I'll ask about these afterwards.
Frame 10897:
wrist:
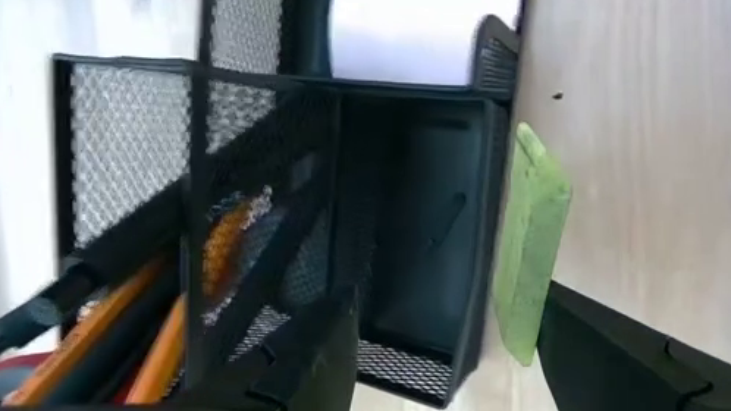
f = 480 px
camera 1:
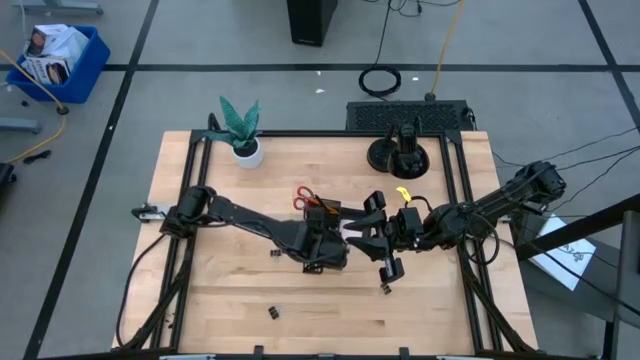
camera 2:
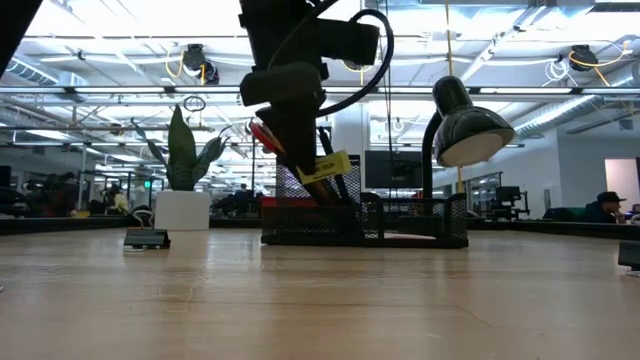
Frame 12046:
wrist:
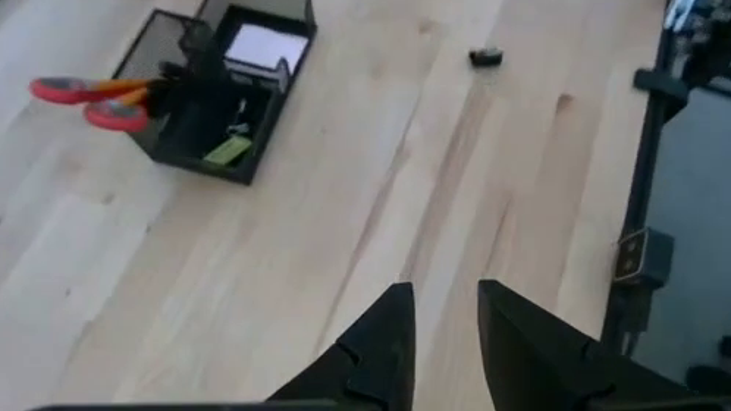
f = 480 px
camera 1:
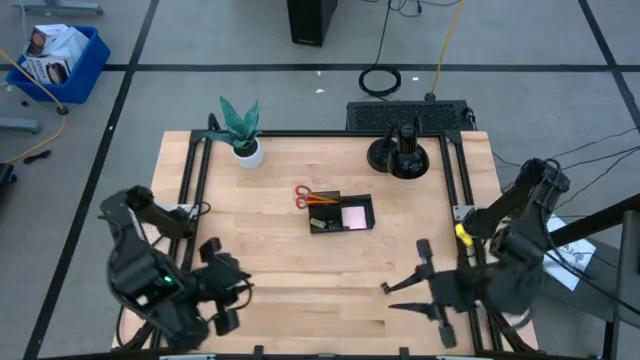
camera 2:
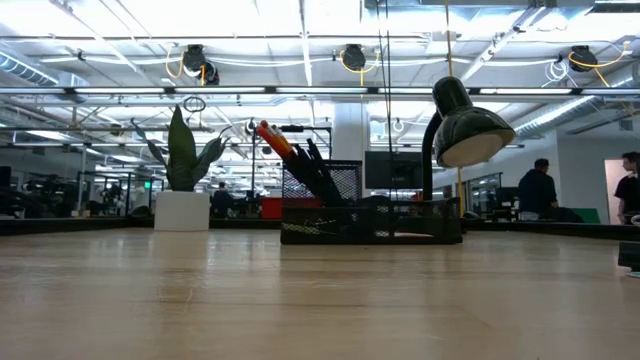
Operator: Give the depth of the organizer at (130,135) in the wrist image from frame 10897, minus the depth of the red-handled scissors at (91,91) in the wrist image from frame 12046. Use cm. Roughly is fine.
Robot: -22 cm.
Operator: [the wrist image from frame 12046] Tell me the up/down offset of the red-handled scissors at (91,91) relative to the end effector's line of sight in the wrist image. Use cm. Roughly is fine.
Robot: Up: 2 cm.
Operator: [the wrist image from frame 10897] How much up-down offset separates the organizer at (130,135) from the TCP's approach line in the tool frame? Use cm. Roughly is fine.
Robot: Up: 3 cm.
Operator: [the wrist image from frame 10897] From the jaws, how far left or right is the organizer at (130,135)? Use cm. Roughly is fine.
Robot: Left: 8 cm.
